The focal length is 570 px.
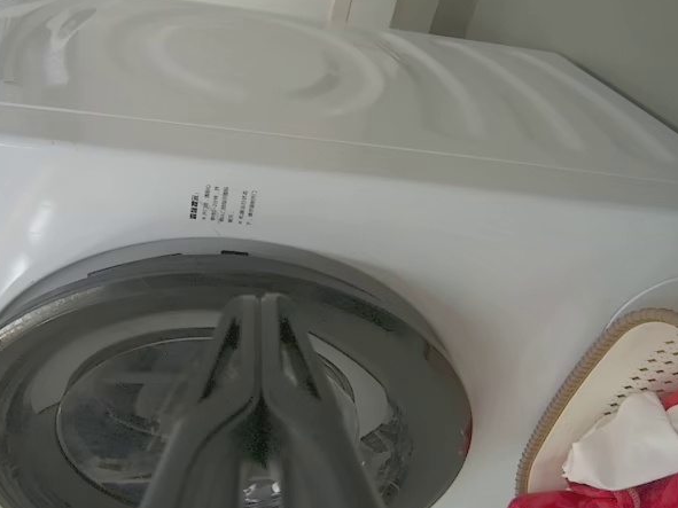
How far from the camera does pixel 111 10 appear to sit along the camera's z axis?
0.629 metres

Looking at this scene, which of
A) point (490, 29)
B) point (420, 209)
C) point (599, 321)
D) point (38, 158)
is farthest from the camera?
point (490, 29)

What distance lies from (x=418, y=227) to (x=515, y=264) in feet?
0.284

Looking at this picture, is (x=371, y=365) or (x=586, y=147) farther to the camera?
(x=586, y=147)

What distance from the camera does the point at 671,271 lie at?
491 millimetres

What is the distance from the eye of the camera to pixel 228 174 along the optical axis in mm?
400

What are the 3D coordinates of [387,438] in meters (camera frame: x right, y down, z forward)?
(0.042, 0.169, 0.523)

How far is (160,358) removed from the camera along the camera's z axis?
17.95 inches

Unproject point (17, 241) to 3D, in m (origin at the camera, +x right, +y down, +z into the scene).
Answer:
(-0.243, -0.010, 0.392)

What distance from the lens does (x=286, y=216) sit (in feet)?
1.363

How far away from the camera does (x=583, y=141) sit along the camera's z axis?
1.875 feet

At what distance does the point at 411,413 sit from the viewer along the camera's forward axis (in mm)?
484

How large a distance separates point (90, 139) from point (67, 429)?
0.917 ft

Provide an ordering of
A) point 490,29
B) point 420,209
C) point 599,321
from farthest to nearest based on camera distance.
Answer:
1. point 490,29
2. point 599,321
3. point 420,209

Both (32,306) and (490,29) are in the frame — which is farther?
(490,29)

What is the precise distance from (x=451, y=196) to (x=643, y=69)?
1.575 feet

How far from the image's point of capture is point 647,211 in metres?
0.467

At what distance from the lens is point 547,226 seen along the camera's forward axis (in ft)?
1.494

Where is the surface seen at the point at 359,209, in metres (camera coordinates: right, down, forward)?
(0.013, -0.033, 0.423)

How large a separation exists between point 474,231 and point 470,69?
0.342 m

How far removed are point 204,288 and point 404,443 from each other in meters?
0.243

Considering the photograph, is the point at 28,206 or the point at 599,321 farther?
the point at 599,321

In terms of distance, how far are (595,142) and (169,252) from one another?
0.411 metres
